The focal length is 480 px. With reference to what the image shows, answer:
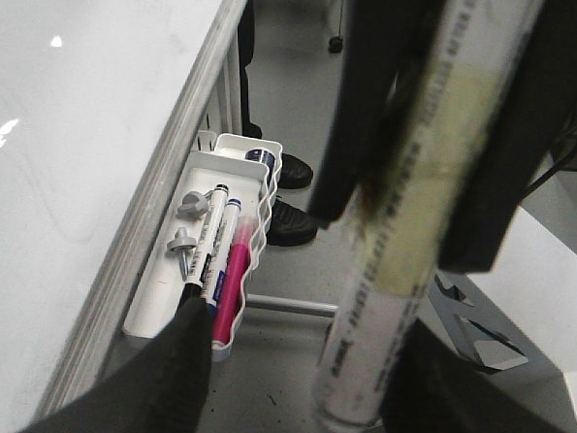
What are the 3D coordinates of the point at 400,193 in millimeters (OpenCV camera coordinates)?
(21, -4, 89)

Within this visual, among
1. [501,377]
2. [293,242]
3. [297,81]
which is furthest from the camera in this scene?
[297,81]

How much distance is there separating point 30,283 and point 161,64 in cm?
16.5

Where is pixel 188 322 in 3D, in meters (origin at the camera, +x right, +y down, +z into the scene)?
(-0.020, 0.021, 0.098)

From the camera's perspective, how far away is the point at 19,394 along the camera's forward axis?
7.49 inches

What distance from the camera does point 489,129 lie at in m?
0.086

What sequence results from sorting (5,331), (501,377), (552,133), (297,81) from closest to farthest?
(552,133), (5,331), (501,377), (297,81)

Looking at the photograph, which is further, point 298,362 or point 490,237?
point 298,362

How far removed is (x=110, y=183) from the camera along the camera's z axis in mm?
251

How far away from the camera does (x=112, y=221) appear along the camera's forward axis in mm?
244

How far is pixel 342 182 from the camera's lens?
0.295ft

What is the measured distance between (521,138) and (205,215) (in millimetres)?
391

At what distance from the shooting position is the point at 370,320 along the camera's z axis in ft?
0.319

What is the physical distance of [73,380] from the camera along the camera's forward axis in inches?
8.05

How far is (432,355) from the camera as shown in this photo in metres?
0.087

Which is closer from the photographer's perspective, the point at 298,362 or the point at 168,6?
the point at 168,6

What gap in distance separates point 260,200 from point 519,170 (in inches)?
15.12

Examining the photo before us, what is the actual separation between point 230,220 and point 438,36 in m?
0.376

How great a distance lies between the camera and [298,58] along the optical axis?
1.834 m

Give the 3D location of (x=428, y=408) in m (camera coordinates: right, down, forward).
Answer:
(0.023, 0.031, 0.079)

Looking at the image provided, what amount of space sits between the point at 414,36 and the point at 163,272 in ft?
1.206

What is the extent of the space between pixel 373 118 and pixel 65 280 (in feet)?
0.592
